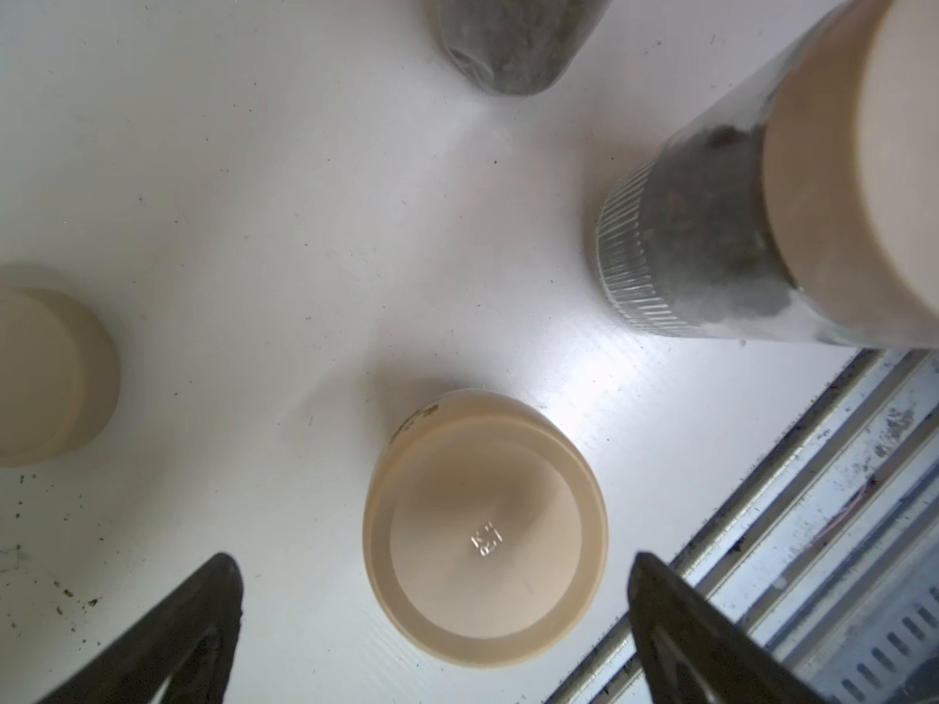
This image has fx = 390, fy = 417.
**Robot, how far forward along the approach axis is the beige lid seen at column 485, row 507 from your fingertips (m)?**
Still 0.028 m.

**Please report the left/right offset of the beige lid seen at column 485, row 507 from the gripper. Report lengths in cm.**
It's 1.6 cm right.

